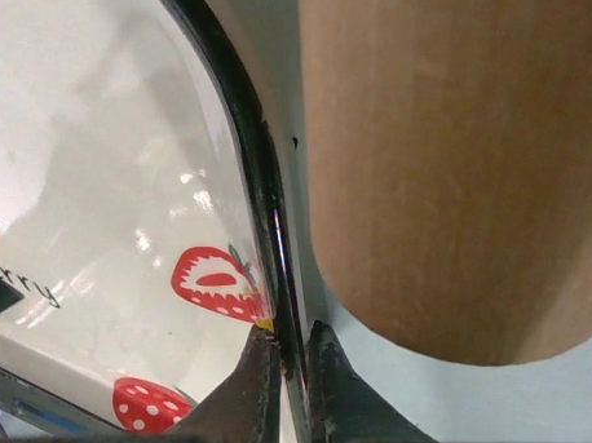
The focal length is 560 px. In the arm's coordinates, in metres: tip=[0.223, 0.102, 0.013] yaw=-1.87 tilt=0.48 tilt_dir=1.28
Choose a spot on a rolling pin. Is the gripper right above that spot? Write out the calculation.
Rolling pin: pixel (524, 151)
Where the gripper would land: (305, 322)
Error right in the picture ≈ 0.038 m
Error up in the picture ≈ 0.102 m
Picture right, in the arm's axes = (cos(yaw), sin(yaw)) = (cos(-1.87), sin(-1.87)) = (-0.295, -0.956)
Picture up, in the arm's axes = (-sin(yaw), cos(yaw)) = (0.956, -0.295)
Move = error right × picture right + error up × picture up = 0.038 × (-0.295, -0.956) + 0.102 × (0.956, -0.295) = (0.086, -0.066) m
Target = tip + move = (0.223, 0.102) + (0.086, -0.066) = (0.309, 0.036) m
Length of the move = √(0.086² + (-0.066)²) = 0.108 m
Lined up (within 0.02 m)? 0.108 ≥ 0.02, so no
